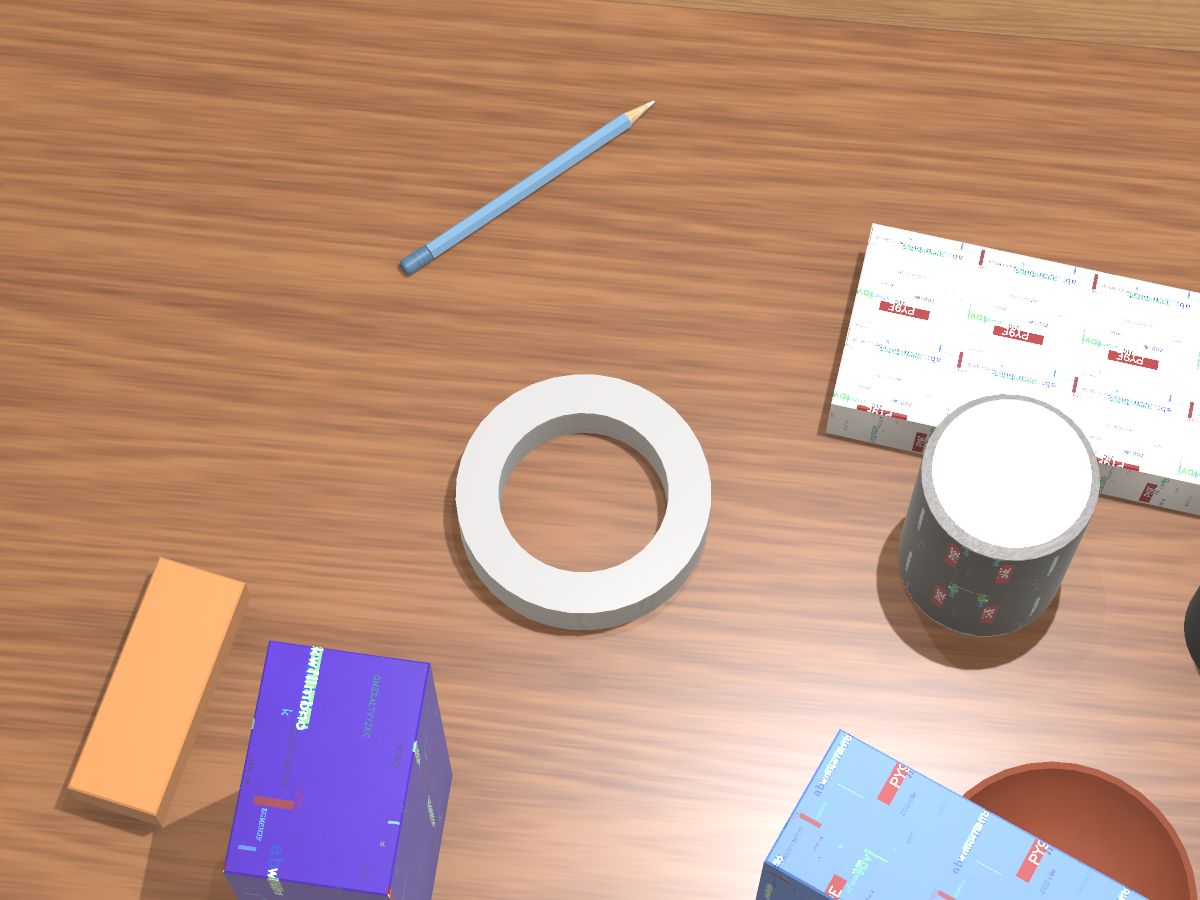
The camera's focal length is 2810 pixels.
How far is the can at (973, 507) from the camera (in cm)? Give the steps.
Physical size: about 7.1 cm
Edge pixels: (914, 488), (1078, 542)
Size in the image = sqrt((1078 - 914)^2 + (542 - 488)^2) = 173 px
Distance = focal length * physical size / size in the image = 2810 * 7.1 / 173 = 115.3 cm
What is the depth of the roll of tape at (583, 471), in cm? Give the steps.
Physical size: about 11.7 cm
Edge pixels: (583, 375), (583, 629)
Size in the image = 629 - 375 = 254 px
Distance = focal length * physical size / size in the image = 2810 * 11.7 / 254 = 129.4 cm
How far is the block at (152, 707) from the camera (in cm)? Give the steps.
Physical size: about 11.3 cm
Edge pixels: (113, 810), (205, 571)
Size in the image = sqrt((205 - 113)^2 + (810 - 571)^2) = 256 px
Distance = focal length * physical size / size in the image = 2810 * 11.3 / 256 = 124.0 cm
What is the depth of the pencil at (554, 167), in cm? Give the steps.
Physical size: about 14.8 cm
Edge pixels: (402, 269), (654, 101)
Size in the image = sqrt((654 - 402)^2 + (269 - 101)^2) = 303 px
Distance = focal length * physical size / size in the image = 2810 * 14.8 / 303 = 137.3 cm
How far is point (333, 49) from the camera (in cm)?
136.3
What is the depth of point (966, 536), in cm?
115.3
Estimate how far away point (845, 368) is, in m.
1.260
